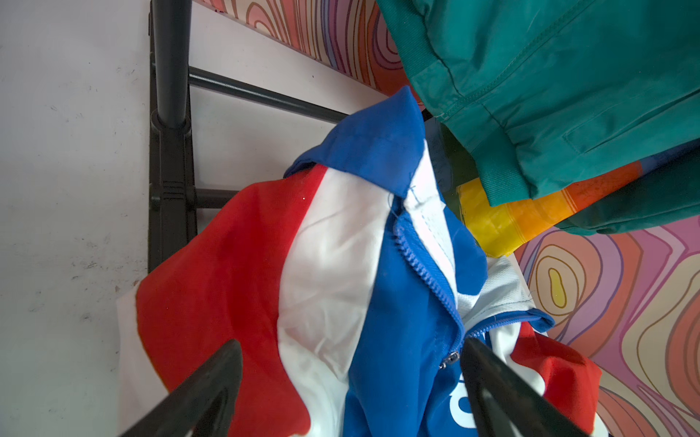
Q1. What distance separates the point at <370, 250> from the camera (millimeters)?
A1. That's 126 millimeters.

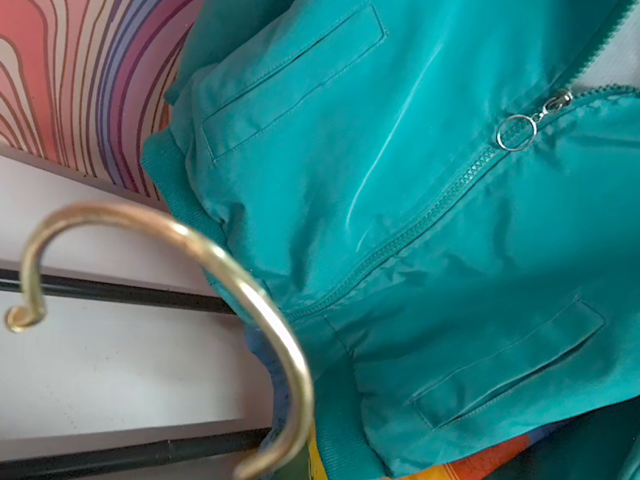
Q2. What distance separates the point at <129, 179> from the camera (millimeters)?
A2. That's 648 millimeters.

